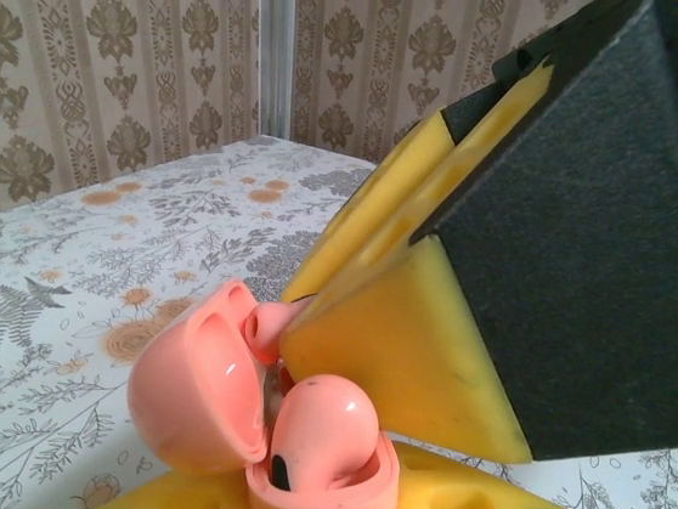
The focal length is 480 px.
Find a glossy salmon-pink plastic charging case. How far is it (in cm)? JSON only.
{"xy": [197, 377], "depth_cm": 5.4}
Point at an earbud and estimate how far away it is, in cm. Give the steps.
Pixel: (327, 428)
Edge pixels: (273, 433), (378, 433)
Span in pixels = 378 - 273 = 105 px
Real span ≈ 1.5 cm
Depth = focal length * real span / span in pixels = 480 * 1.5 / 105 = 6.9 cm
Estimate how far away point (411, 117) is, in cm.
70.6
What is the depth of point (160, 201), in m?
0.53
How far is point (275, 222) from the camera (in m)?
0.50
